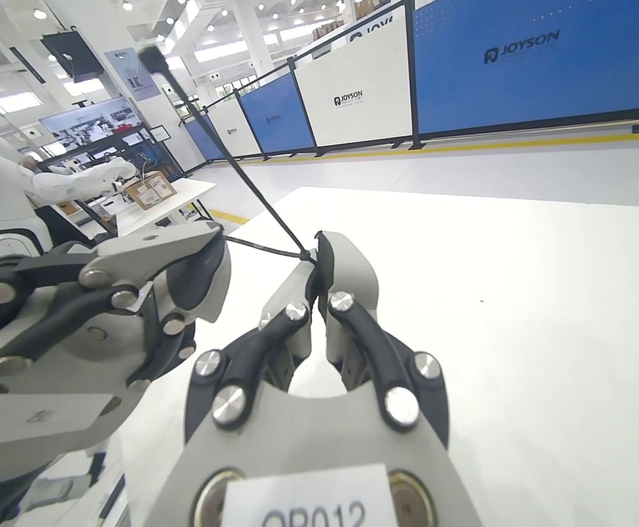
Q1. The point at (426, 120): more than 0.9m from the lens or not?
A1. Yes.

